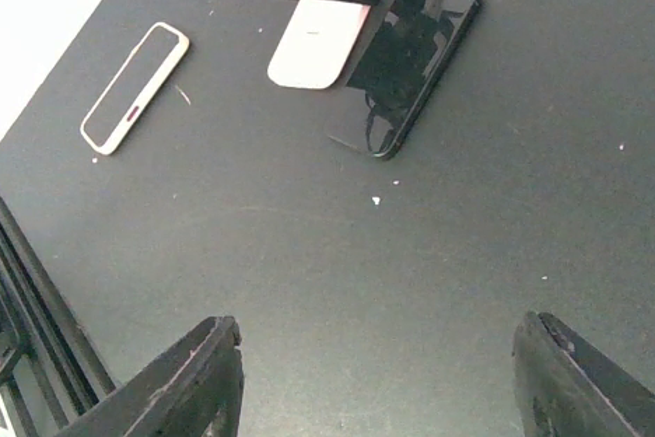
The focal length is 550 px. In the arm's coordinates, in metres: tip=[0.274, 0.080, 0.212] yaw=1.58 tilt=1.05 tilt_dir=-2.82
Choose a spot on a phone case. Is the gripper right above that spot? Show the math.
Phone case: pixel (318, 38)
Spot straight below the gripper: (589, 420)
Gap right in the picture ≈ -0.158 m
Gap up in the picture ≈ 0.290 m
Picture right, in the arm's axes = (cos(yaw), sin(yaw)) = (cos(1.58), sin(1.58)) = (-0.009, 1.000)
Picture up, in the arm's axes = (-sin(yaw), cos(yaw)) = (-1.000, -0.009)
Move = gap right × picture right + gap up × picture up = -0.158 × (-0.009, 1.000) + 0.290 × (-1.000, -0.009) = (-0.289, -0.161) m
Target = tip + move = (0.274, 0.080) + (-0.289, -0.161) = (-0.015, -0.081) m
Length of the move = √((-0.289)² + (-0.161)²) = 0.331 m
Lined up (within 0.02 m)? 0.331 ≥ 0.02, so no
